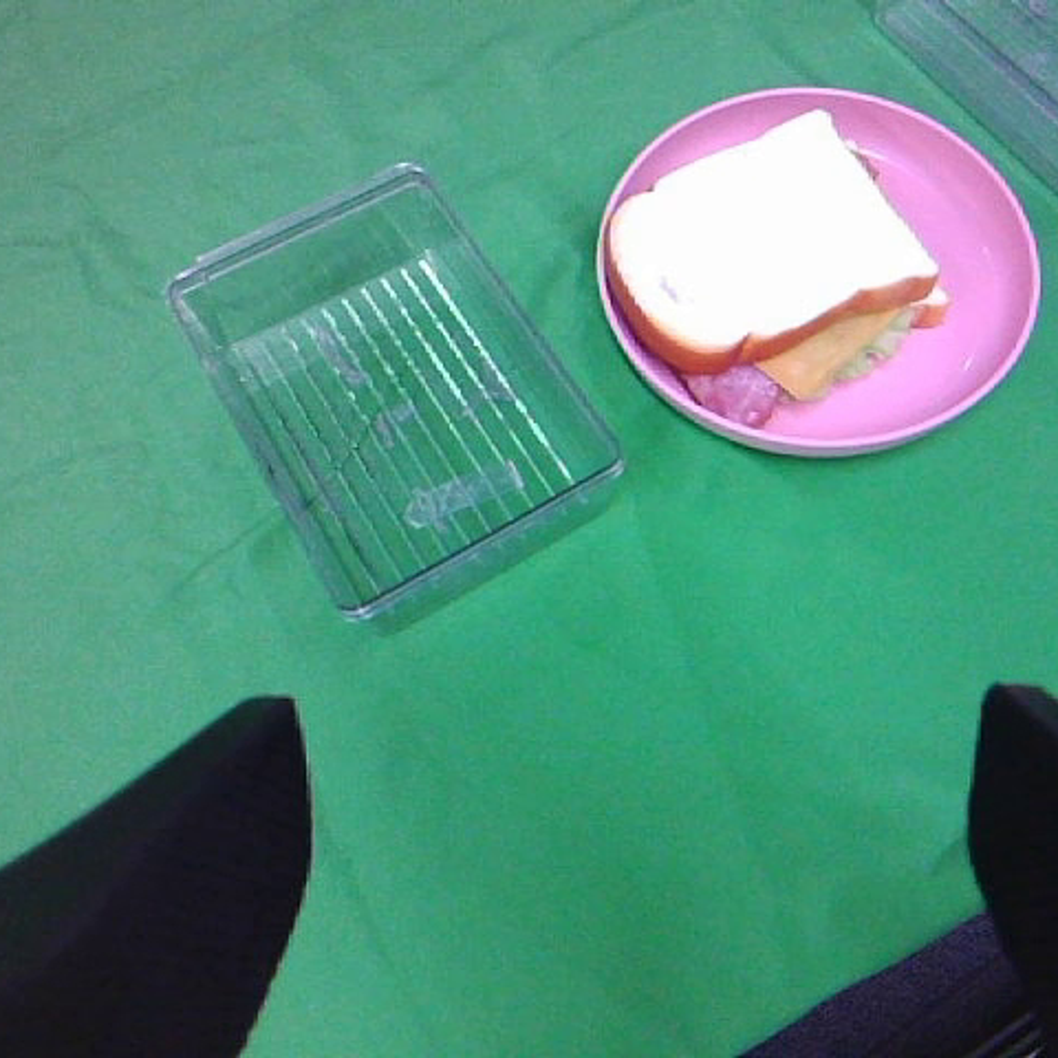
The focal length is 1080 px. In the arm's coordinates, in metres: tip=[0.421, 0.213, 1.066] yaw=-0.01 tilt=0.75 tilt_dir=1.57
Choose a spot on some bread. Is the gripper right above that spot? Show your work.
Bread: at (770, 241)
Where the gripper would land: (623, 882)
Error right in the image ≈ 0.062 m
Error up in the image ≈ 0.272 m
Image right, in the arm's axes = (cos(yaw), sin(yaw)) = (cos(-0.01), sin(-0.01)) = (1.000, -0.010)
Image up, in the arm's axes = (-sin(yaw), cos(yaw)) = (0.010, 1.000)
Move = error right × image right + error up × image up = 0.062 × (1.000, -0.010) + 0.272 × (0.010, 1.000) = (0.065, 0.271) m
Goal = tip + move = (0.421, 0.213) + (0.065, 0.271) = (0.486, 0.484) m
Length of the move = √(0.065² + 0.271²) = 0.279 m
Lined up (within 0.02 m)? 0.279 ≥ 0.02, so no
